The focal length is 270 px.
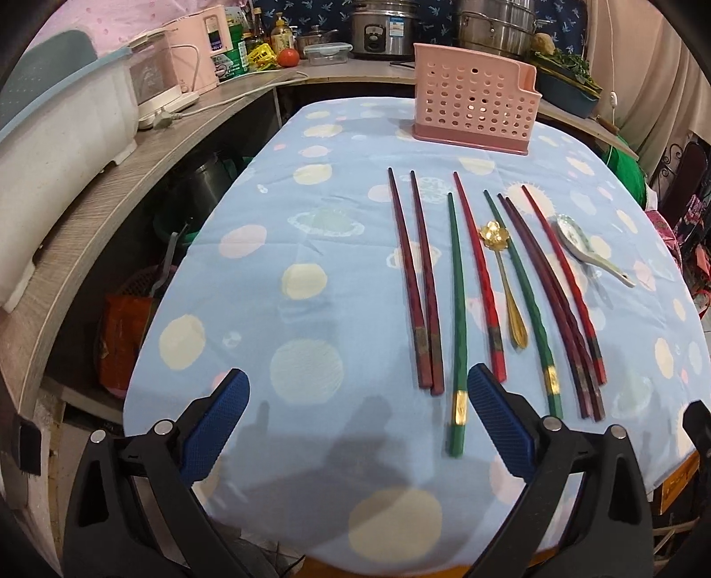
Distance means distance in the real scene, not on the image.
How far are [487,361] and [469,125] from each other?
0.325m

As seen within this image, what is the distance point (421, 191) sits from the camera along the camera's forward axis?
0.873 feet

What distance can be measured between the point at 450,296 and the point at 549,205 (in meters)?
0.199

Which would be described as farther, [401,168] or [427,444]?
[401,168]

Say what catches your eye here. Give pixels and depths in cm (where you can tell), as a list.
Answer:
- pink perforated plastic utensil holder (473, 114): 29.5 cm
- blue tablecloth (311, 338): 17.8 cm
- flower-shaped bowl (495, 236): 21.7 cm
- bright red chopstick (486, 284): 19.3 cm
- gold band (461, 408)

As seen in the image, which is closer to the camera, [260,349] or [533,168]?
[260,349]

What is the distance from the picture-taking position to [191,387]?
0.517 feet

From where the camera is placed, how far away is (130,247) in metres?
0.480

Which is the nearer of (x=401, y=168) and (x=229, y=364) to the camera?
(x=229, y=364)

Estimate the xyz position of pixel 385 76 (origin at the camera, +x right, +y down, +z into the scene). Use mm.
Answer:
(69, -500, 501)

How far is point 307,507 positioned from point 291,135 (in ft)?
1.492

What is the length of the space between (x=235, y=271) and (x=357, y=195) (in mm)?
139

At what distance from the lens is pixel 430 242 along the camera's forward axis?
223 mm

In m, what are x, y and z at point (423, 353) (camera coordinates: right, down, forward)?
(0.042, 0.041, 0.166)

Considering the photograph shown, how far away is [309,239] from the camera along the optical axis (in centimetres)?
23.1

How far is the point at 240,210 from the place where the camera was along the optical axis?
265mm

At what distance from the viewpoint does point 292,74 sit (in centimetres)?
50.2

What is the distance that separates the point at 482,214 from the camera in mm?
244
